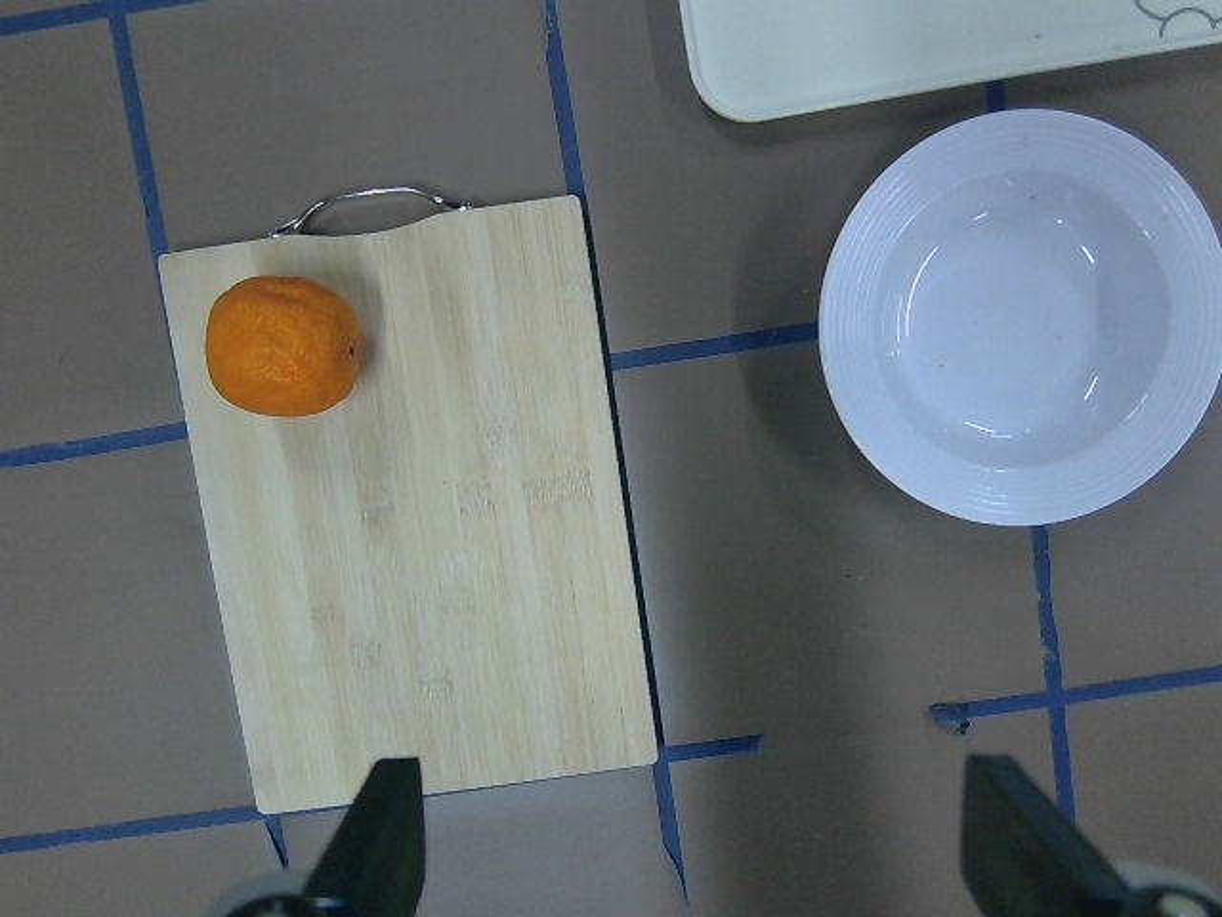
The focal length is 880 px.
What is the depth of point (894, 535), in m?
0.520
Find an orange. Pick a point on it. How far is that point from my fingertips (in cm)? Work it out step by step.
Where the fingertips would meet: pixel (684, 778), depth ≈ 16.0 cm
Orange: pixel (283, 346), depth ≈ 44.1 cm
Ahead = object depth - fingertip depth = 44.1 - 16.0 = 28.1 cm
Right of the fingertips ≈ -18.0 cm
Down from the fingertips ≈ -11.3 cm
Total distance = √(ahead² + right² + down²) = √(28.1² + (-18.0)² + (-11.3)²) = 35.2 cm
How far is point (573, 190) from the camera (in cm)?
50.1
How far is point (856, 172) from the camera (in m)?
0.500
